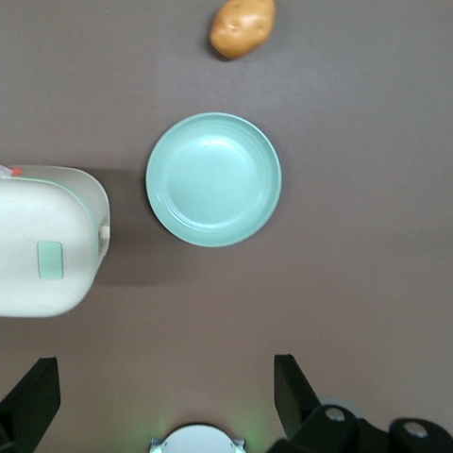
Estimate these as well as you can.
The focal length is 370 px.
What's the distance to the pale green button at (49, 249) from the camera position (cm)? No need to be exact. 39 centimetres.
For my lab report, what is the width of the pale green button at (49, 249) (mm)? 25 millimetres.
